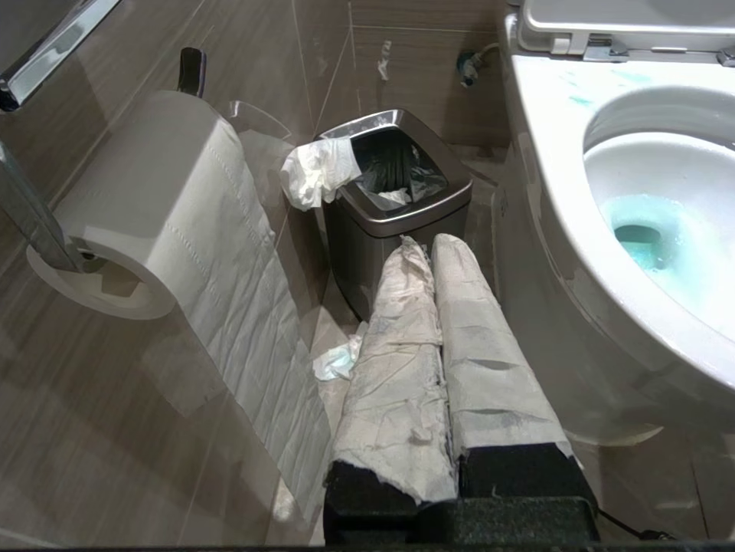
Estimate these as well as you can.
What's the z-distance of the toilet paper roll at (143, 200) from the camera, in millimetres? The depth is 222 millimetres.
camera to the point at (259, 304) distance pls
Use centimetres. Maybe 33.2 centimetres.
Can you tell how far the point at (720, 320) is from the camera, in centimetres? Approximately 56.3 centimetres.
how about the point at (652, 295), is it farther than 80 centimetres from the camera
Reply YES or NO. NO
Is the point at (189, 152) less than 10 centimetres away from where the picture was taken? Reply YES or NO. NO
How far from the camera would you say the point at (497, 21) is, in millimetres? Estimated at 687 millimetres.
